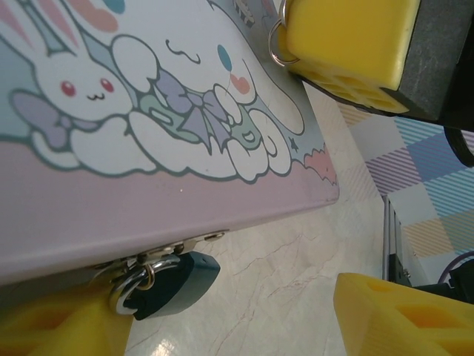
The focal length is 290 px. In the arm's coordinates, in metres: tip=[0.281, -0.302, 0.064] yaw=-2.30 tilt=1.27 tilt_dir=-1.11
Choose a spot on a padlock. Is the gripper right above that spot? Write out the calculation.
Padlock: pixel (169, 285)
Going straight down, the gripper lands at: (146, 310)
Error right in the image: about -0.024 m (measured in the arm's xy plane; from this camera angle, the point appears right of the landing spot)
Error up in the image: about -0.004 m
Image right, in the arm's axes = (cos(yaw), sin(yaw)) = (cos(-2.30), sin(-2.30)) = (-0.666, -0.746)
Image up, in the arm's axes = (-sin(yaw), cos(yaw)) = (0.746, -0.666)
Move = error right * image right + error up * image up = -0.024 * (-0.666, -0.746) + (-0.004) * (0.746, -0.666) = (0.013, 0.021) m
Target = tip + move = (0.281, -0.302) + (0.013, 0.021) = (0.294, -0.281) m
Distance to move = sqrt(0.013^2 + 0.021^2) = 0.025 m
Lined up (within 0.02 m)? 0.025 >= 0.02, so no
